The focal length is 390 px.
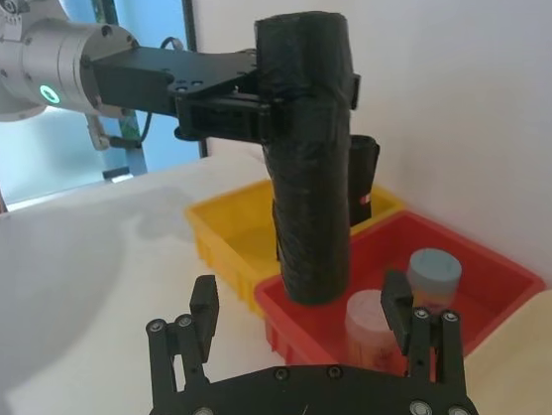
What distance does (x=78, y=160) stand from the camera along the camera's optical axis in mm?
2218

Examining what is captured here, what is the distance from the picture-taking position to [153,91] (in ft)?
0.730

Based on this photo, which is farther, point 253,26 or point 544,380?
point 253,26

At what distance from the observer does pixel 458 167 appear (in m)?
0.445

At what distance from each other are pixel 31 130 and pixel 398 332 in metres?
2.311

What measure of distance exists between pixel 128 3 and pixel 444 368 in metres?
1.520

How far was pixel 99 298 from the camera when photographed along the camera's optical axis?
0.476 meters

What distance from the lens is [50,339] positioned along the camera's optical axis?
0.430 m

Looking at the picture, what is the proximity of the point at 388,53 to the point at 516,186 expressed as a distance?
216mm

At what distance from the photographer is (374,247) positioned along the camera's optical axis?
1.556 ft

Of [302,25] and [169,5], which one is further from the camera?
[169,5]

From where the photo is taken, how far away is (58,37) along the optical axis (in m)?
0.236

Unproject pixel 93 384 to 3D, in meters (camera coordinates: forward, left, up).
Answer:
(0.383, 0.180, -0.175)

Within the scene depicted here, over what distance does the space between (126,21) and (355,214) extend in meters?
1.305

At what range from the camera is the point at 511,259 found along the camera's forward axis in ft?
1.389

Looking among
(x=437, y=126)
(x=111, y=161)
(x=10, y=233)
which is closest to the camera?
(x=437, y=126)

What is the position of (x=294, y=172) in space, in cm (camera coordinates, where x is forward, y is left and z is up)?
(21.4, -1.0, 1.9)

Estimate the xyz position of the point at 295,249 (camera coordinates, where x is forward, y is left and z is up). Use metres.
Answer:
(0.241, -0.012, -0.026)

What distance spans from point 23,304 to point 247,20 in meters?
0.569

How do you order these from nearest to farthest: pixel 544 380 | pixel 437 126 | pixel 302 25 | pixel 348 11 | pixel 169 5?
pixel 302 25 → pixel 544 380 → pixel 437 126 → pixel 348 11 → pixel 169 5

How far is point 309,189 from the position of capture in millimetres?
219

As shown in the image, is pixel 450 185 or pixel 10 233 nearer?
pixel 450 185

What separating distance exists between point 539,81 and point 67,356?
53.9cm
